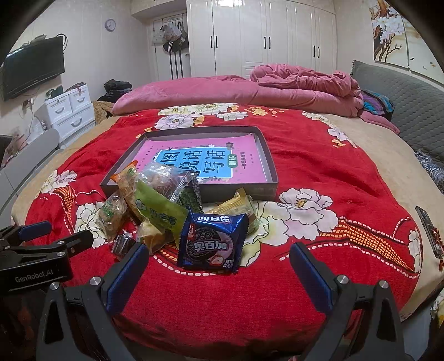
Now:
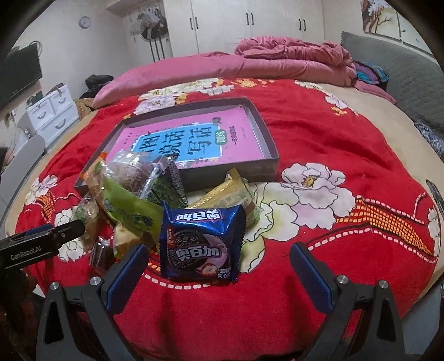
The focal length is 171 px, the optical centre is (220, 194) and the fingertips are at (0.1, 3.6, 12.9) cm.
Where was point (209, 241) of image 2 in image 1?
[220, 237]
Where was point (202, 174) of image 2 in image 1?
[215, 190]
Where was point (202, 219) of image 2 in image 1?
[217, 221]
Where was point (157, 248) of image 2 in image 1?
[176, 242]
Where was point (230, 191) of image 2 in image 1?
[238, 204]
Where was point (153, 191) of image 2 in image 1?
[180, 198]
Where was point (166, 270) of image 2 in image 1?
[181, 259]
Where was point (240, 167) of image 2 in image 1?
[247, 187]
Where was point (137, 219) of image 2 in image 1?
[163, 218]
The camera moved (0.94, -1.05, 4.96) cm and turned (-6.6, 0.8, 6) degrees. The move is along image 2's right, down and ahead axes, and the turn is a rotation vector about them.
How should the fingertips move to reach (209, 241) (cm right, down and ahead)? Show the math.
Same point in image 1: (220, 237)
Lens distortion: small
Corrected for the turn = (220, 237) rotated by (6.6, -0.8, -6) degrees = (221, 216)
Parallax in y = 216 - 241 = -25 px
Pixels from centre = 216 - 194 = 22 px
Depth = (focal length · move down - pixels from centre · move ahead) / parallax = (171 · (-1.05) - 22 · 4.96) / (-25) = (-179.55 - 109.12) / (-25) = -288.67 / (-25) = 11.5 cm
Right of the camera = (x - centre x) · depth / focal length = (209 - 220) · 11.5 / 171 = -0.7 cm
Down from the camera = (y - centre y) · depth / focal length = (241 - 194) · 11.5 / 171 = 3.2 cm
Offset = (right, down, depth) - fingertips = (-0.7, 3.2, 11.5) - (0.1, 3.6, 12.9) = (-0.8, -0.4, -1.4) cm
Between the fingers? yes
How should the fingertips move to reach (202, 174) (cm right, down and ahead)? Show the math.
Same point in image 1: (215, 190)
Lens distortion: small
Corrected for the turn = (215, 190) rotated by (6.6, -0.8, -6) degrees = (211, 171)
Parallax in x = 211 - 202 = 9 px, too small to triangulate
Depth ≈ 19.2 cm
Right of the camera = (x - centre x) · depth / focal length = (202 - 220) · 19.2 / 171 = -2.0 cm
Down from the camera = (y - centre y) · depth / focal length = (174 - 194) · 19.2 / 171 = -2.2 cm
Offset = (right, down, depth) - fingertips = (-2.0, -2.2, 19.2) - (0.1, 3.6, 12.9) = (-2.1, -5.8, 6.3) cm
Between the fingers? no
